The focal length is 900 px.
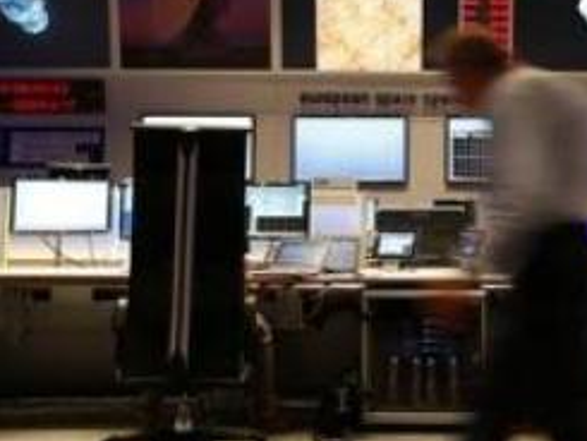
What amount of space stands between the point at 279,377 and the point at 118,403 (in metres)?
0.94

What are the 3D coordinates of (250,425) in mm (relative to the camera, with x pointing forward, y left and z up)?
(4920, 202, -1045)

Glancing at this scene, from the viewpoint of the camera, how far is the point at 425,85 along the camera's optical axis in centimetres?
674

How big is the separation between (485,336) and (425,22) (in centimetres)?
284

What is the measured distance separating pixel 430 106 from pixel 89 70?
2.62m

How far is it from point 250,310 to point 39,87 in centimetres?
383

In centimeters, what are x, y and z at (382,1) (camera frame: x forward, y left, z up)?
(671, -68, 168)

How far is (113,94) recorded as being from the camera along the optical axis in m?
7.09

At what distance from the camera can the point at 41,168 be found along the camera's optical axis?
284 inches

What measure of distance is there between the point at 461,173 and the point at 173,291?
350cm

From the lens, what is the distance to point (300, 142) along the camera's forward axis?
22.6 ft

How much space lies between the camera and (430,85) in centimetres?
673

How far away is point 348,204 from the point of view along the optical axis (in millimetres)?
5246

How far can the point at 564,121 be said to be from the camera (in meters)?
2.31

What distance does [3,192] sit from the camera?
5517 mm

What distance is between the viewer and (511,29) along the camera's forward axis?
6.64m

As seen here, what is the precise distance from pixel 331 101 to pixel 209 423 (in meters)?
2.78

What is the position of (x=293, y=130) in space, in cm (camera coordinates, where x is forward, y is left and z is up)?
(690, -1, 69)
